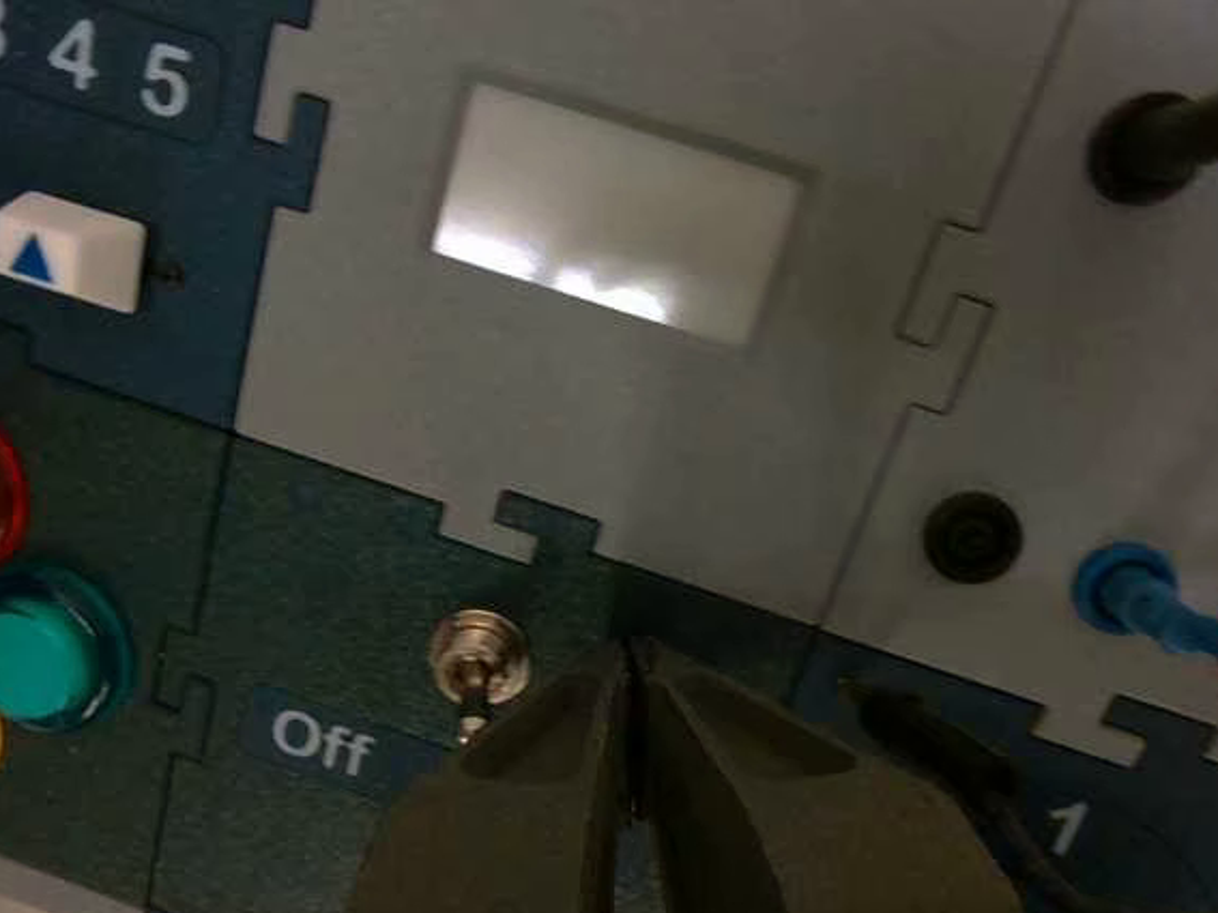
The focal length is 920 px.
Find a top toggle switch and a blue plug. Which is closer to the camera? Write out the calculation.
Top toggle switch: pixel (477, 651), depth: about 15.3 cm
Blue plug: pixel (1171, 619), depth: about 11.9 cm
Depths: 11.9 < 15.3
Answer: blue plug
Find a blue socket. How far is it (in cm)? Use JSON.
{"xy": [1124, 576], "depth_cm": 13.3}
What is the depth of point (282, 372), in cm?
14.9
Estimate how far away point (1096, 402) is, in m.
0.132
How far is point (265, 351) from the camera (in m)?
0.148
